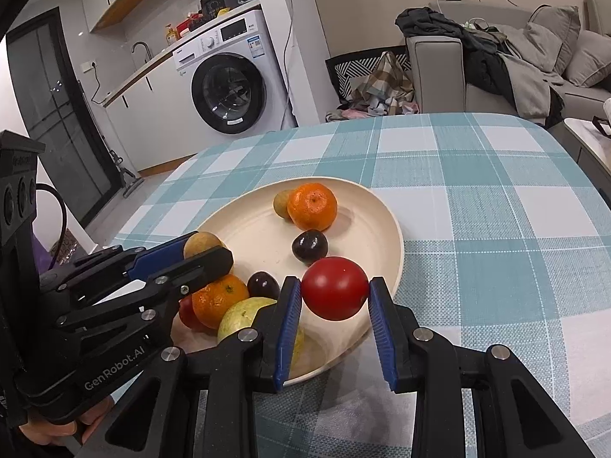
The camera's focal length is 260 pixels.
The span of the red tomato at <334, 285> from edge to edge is 3 centimeters.
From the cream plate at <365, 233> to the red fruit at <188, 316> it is 15 centimeters.
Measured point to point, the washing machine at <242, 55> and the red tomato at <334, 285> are 136 centimeters apart.
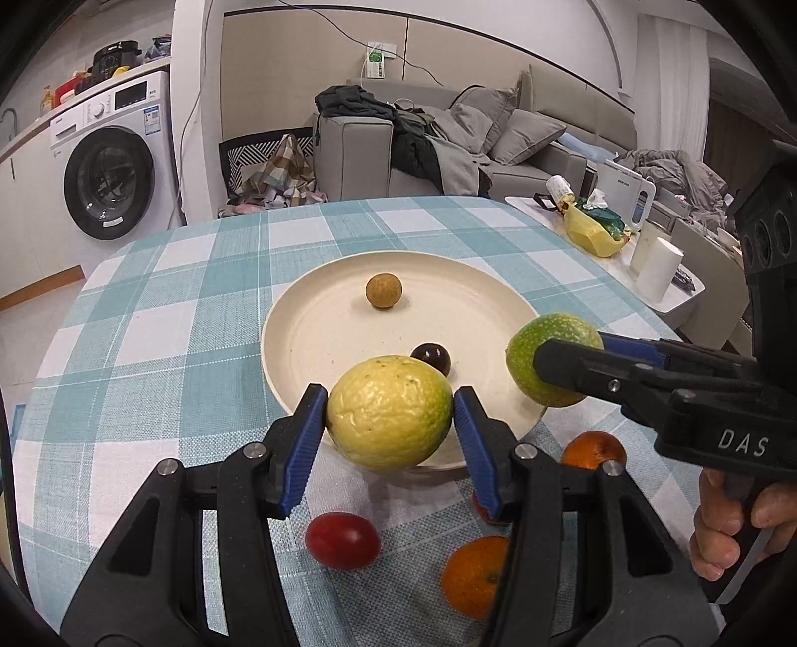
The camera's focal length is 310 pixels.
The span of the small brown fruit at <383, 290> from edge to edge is 3 centimeters.
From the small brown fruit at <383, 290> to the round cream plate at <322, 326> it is 5 centimeters.
